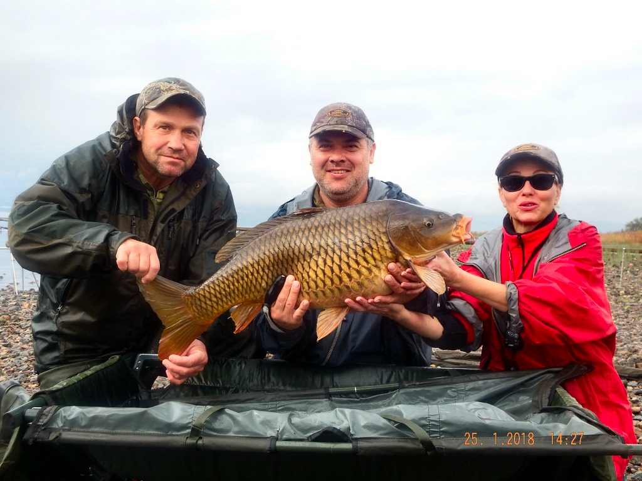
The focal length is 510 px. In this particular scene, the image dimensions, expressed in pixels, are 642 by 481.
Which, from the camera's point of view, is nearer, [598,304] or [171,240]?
[598,304]

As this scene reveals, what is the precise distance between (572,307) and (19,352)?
3.93 meters

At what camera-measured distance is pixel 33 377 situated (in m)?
3.18

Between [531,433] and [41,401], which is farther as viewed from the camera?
[41,401]

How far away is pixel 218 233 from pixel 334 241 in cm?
80

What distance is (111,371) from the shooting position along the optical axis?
1.76 metres

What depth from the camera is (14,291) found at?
725cm

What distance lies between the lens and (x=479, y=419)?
1.12 m

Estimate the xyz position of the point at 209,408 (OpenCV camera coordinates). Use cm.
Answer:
(-26, 39, 118)

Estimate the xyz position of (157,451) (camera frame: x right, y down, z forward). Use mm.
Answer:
(-379, 489, 1182)

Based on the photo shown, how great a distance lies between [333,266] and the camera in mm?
1500

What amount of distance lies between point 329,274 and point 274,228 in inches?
9.3

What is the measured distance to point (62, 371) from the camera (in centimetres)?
189

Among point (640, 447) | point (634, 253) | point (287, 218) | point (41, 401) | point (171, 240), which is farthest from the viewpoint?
point (634, 253)

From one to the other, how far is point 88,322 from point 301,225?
960mm

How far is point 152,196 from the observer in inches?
80.6

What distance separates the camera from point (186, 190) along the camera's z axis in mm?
2055

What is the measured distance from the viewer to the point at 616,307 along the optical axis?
5969mm

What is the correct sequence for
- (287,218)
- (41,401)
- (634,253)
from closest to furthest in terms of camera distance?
(41,401) → (287,218) → (634,253)

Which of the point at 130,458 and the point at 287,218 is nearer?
the point at 130,458

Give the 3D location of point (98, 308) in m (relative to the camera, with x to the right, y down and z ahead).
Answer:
(-0.84, 0.26, 1.93)

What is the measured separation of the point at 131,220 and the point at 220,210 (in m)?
0.36

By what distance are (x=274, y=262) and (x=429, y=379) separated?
27.7 inches
